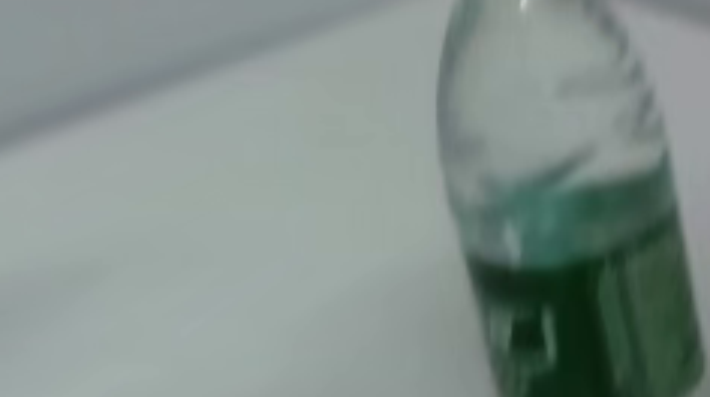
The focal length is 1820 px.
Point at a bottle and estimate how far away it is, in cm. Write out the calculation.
Pixel: (573, 239)
Edge pixels: (448, 203), (672, 158)
Size in the image = √((672 - 448)² + (203 - 158)²) = 228 px
Real size ≈ 6.0 cm
Distance from the camera = focal length × real size / size in the image = 1820 × 6.0 / 228 = 47.9 cm
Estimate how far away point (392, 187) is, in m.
0.744
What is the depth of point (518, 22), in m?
0.462
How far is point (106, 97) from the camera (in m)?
0.921
